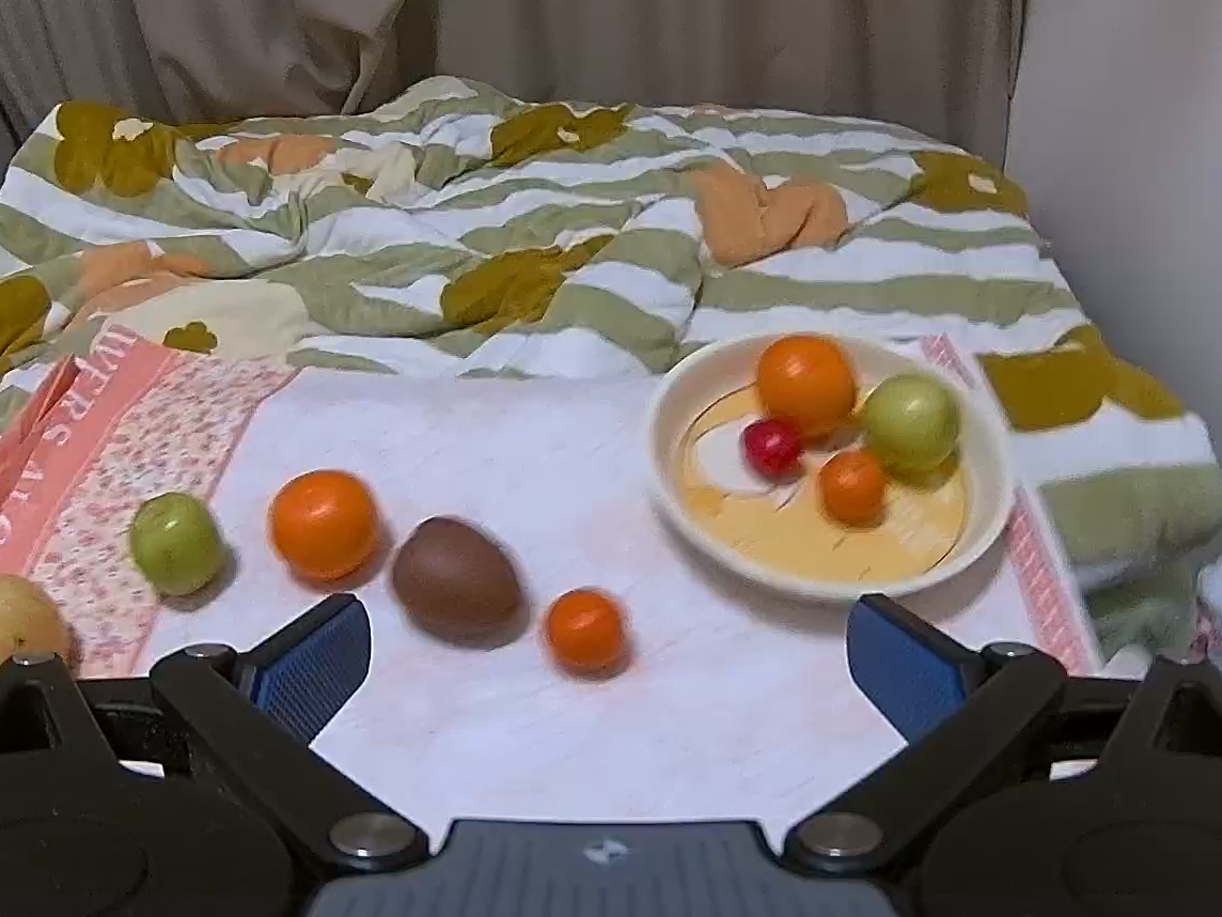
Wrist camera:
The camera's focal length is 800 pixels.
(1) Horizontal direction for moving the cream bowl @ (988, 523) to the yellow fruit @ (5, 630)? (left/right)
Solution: left
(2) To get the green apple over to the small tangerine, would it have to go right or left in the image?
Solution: right
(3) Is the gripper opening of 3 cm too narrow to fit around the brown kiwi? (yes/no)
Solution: yes
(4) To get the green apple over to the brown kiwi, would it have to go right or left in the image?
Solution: right
